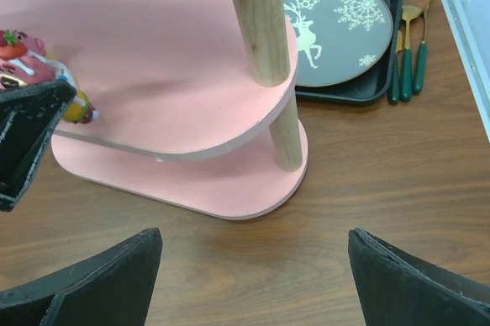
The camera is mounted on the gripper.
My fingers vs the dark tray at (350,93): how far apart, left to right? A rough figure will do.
Estimate: 5 inches to the right.
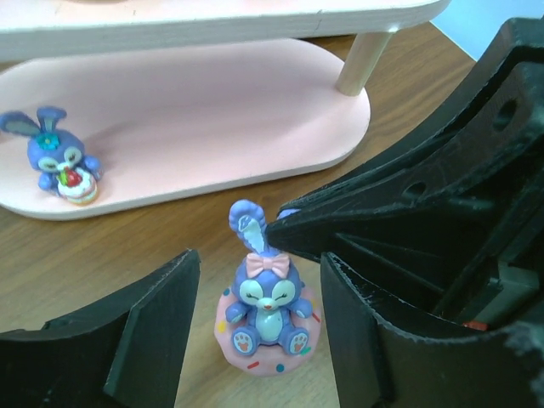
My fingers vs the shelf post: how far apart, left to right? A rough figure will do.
Estimate: 4 inches to the right.
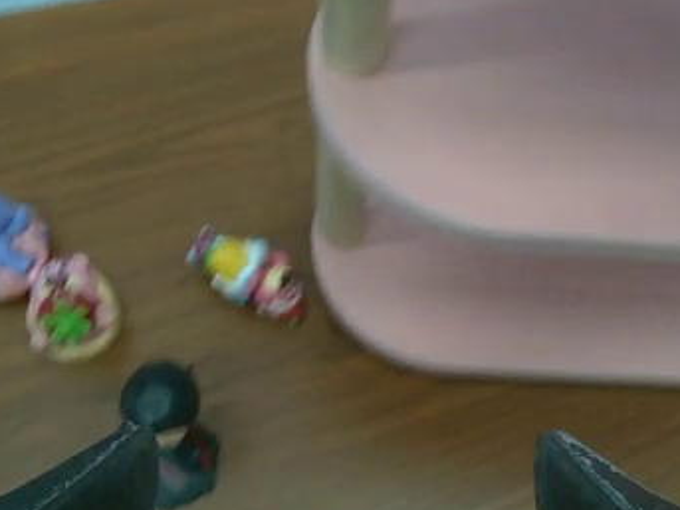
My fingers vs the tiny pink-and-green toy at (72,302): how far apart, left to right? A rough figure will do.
Estimate: 7 inches to the left.
